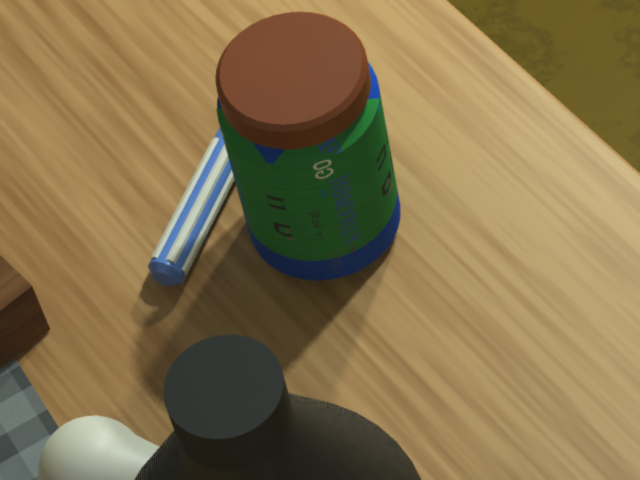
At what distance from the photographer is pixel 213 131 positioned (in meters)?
1.018

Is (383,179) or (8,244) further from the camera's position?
(8,244)

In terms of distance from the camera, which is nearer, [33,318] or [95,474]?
[95,474]

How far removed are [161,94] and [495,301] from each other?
0.189m

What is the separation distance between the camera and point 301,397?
619 millimetres

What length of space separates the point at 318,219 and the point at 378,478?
1.039ft

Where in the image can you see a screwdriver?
(193, 216)

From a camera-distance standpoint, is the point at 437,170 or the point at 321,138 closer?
the point at 321,138

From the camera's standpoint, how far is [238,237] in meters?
0.983

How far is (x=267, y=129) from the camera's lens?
88.2 centimetres

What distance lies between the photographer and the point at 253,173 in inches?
35.73

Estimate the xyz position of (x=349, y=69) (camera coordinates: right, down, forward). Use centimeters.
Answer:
(1.1, -6.5, 89.1)

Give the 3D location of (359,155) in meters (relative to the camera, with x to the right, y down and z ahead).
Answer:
(0.015, -0.033, 0.904)

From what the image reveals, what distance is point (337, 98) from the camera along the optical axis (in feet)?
2.899

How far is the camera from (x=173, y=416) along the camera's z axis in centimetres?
56.8

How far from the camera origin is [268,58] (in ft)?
2.951

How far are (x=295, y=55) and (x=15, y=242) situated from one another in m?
0.172

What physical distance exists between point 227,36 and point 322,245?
0.497 feet
